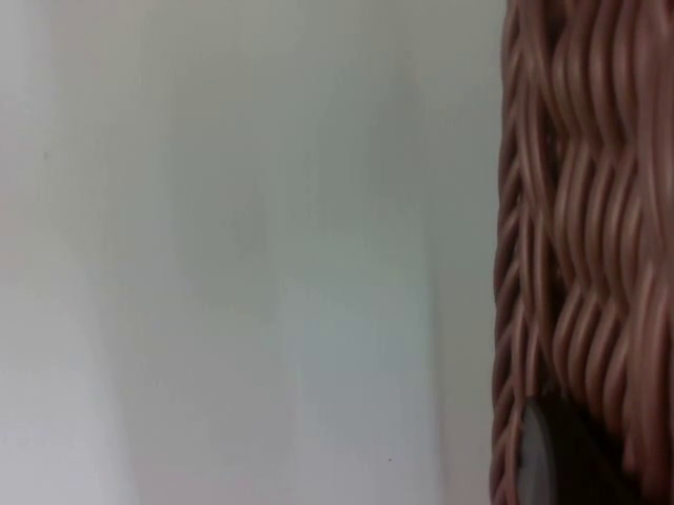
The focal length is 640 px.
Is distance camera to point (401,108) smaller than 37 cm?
yes
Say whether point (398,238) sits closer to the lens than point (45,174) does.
no
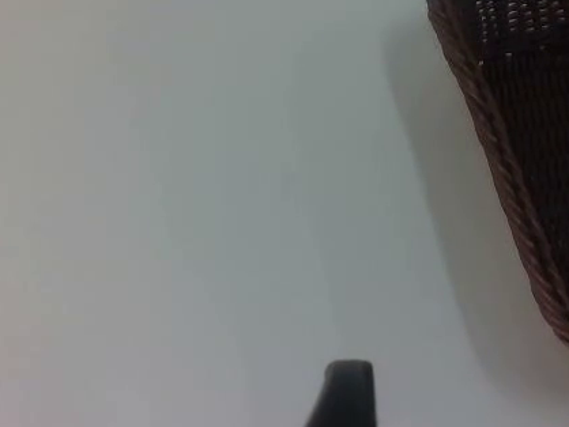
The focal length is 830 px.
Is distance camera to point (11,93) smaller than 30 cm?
no
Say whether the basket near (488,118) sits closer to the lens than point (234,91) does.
yes
